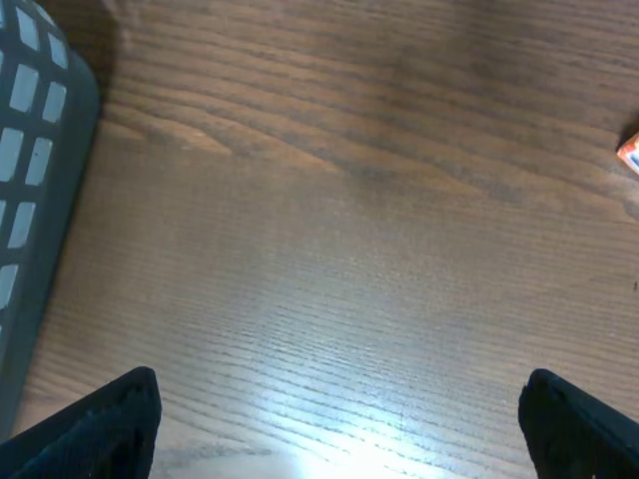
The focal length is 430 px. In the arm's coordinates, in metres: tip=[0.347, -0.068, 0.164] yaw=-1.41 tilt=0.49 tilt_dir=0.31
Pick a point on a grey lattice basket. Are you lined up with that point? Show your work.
Grey lattice basket: at (1, 84)
Spot straight below the gripper: (358, 302)
Offset right in the picture ~ -0.163 m
Offset up in the picture ~ 0.107 m
Picture right, in the arm's axes = (cos(yaw), sin(yaw)) = (cos(-1.41), sin(-1.41)) = (0.160, -0.987)
Picture up, in the arm's axes = (-sin(yaw), cos(yaw)) = (0.987, 0.160)
Move = offset right * picture right + offset up * picture up = -0.163 * (0.160, -0.987) + 0.107 * (0.987, 0.160) = (0.080, 0.178) m
Target = tip + move = (0.347, -0.068) + (0.080, 0.178) = (0.427, 0.110) m
Distance to move = sqrt(0.080**2 + 0.178**2) = 0.195 m
Lined up (within 0.02 m)? 0.195 >= 0.02, so no
